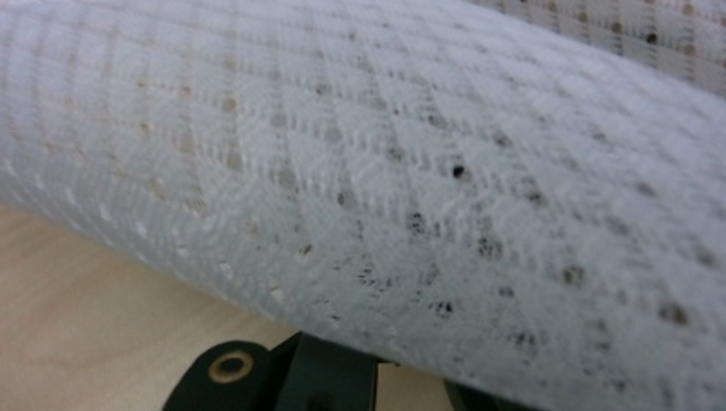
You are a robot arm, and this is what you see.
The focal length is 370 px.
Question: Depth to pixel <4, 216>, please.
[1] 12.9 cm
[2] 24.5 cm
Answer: 1

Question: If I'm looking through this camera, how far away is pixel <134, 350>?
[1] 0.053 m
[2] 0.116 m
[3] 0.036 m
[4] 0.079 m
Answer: 2

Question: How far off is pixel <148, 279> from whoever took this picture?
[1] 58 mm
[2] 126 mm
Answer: 2

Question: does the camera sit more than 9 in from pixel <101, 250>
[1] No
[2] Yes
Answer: 1

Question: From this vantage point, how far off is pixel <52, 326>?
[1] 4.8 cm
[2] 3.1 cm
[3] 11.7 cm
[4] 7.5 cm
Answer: 3

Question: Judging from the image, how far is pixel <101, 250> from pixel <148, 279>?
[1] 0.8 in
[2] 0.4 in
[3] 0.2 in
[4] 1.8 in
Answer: 1

